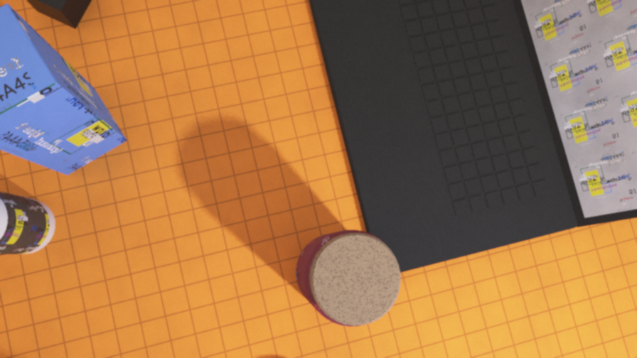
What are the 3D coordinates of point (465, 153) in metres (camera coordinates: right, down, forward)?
(0.162, -0.028, 0.589)

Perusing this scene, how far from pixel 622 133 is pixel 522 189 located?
0.11 metres

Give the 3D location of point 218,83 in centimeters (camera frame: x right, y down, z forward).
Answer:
(-10.9, -10.5, 58.2)

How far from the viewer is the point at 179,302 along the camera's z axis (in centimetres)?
54.8

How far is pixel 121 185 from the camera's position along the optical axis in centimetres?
55.7

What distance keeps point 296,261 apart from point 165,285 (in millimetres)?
138

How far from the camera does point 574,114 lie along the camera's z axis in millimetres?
581

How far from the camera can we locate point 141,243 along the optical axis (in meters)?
0.55

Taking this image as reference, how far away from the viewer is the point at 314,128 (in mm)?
587

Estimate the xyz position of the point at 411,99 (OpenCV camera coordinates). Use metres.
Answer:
(0.104, -0.089, 0.591)

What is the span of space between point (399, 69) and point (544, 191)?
0.694 feet

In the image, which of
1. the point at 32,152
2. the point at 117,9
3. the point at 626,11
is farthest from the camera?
the point at 117,9

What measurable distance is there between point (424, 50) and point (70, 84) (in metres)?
0.37

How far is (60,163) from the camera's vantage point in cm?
51.1

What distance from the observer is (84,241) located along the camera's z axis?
54.5 cm

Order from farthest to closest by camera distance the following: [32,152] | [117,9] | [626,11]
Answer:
[117,9]
[626,11]
[32,152]

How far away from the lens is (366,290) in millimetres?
432

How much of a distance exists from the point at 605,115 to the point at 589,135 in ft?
0.09

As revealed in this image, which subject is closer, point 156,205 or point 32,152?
point 32,152

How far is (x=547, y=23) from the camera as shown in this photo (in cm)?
59.3

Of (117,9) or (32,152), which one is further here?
(117,9)

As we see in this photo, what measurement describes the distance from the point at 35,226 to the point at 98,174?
0.277 feet
